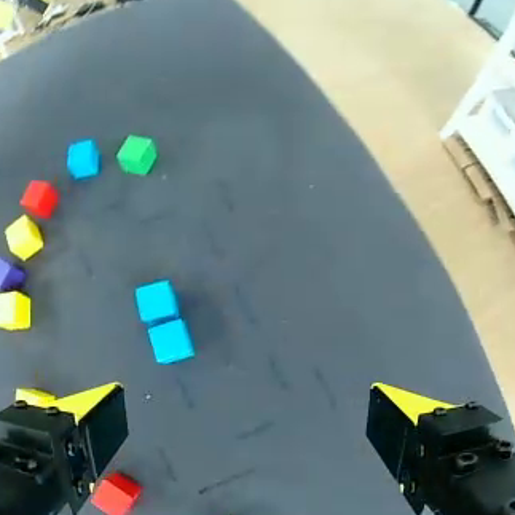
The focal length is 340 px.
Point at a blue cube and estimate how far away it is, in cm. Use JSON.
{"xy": [169, 338], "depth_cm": 27.2}
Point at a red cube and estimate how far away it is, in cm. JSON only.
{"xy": [42, 195], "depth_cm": 31.2}
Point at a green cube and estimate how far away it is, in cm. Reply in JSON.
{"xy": [137, 155], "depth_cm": 33.4}
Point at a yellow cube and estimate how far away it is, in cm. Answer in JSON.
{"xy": [23, 235], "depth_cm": 29.5}
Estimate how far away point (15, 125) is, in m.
0.382
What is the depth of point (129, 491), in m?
0.232
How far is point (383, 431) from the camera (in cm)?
9.4
